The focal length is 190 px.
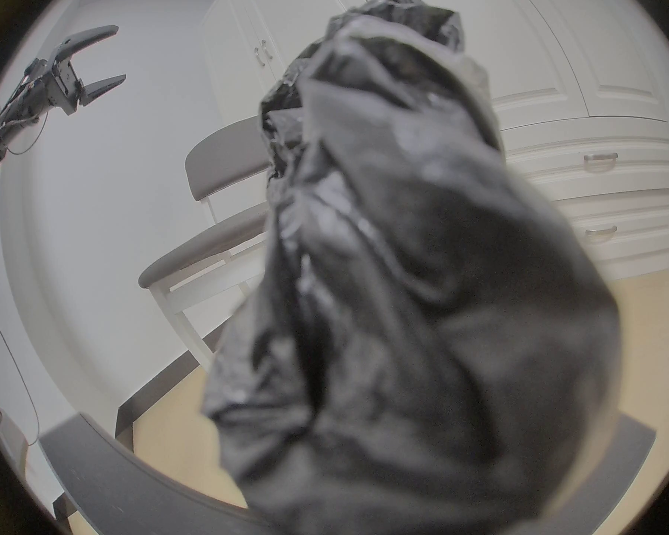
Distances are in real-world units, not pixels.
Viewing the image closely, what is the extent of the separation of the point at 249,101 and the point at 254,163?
0.354 m

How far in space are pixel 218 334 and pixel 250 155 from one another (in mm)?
821

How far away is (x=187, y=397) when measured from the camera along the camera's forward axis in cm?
55.8

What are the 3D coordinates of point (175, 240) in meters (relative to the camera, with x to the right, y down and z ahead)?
(-0.750, -0.122, 0.750)

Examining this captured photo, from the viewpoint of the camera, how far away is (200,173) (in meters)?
0.521

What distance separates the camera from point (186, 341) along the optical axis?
303 millimetres

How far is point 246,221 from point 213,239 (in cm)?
5.8

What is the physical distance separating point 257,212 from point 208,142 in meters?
0.531

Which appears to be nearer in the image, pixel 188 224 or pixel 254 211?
pixel 254 211

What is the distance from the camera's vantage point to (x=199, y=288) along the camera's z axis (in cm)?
28.1

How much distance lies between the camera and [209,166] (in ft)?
1.712

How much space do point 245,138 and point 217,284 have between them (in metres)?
0.518

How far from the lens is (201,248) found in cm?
25.2

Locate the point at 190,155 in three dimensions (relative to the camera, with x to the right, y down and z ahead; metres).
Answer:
(-0.496, -0.375, 0.509)

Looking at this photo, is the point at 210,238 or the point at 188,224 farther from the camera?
the point at 188,224

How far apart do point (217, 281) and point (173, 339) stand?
0.747 m

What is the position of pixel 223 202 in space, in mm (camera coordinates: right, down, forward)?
(-580, -337, 899)

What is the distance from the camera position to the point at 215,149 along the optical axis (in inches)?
20.35

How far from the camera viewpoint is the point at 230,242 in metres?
0.260

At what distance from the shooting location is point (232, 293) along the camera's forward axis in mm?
947
